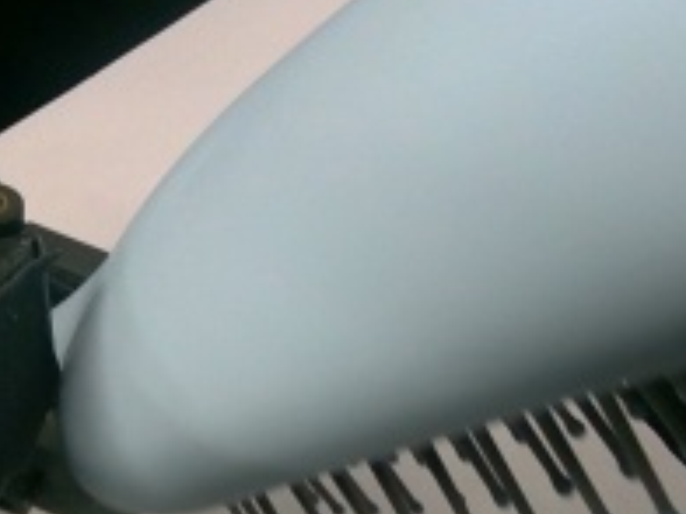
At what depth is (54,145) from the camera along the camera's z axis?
0.408m

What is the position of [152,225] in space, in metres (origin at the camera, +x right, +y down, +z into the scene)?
(-0.024, -0.004, 0.094)

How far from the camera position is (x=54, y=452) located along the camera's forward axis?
105 millimetres

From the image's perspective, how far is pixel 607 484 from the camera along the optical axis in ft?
0.534

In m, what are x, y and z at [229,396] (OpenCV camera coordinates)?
(-0.012, 0.015, 0.082)

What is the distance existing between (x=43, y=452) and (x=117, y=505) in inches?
0.60

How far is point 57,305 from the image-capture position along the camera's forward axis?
123 millimetres

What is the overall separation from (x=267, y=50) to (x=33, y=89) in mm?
807

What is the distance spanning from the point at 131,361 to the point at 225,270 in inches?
0.73

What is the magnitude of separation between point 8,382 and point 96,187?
0.289 m

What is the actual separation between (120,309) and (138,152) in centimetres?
28.8

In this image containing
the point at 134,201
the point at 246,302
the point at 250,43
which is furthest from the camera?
the point at 250,43

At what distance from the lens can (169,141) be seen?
363 mm

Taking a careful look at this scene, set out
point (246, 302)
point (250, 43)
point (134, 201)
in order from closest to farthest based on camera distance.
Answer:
point (246, 302) < point (134, 201) < point (250, 43)

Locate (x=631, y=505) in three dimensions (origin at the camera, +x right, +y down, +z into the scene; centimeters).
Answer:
(5.8, 5.0, 15.8)

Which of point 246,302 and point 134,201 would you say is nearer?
point 246,302

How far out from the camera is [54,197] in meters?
0.356

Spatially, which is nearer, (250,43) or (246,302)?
(246,302)

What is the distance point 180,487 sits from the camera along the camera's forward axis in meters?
0.090

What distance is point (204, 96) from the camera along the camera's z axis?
39.0 cm

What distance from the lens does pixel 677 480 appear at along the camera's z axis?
0.158 m
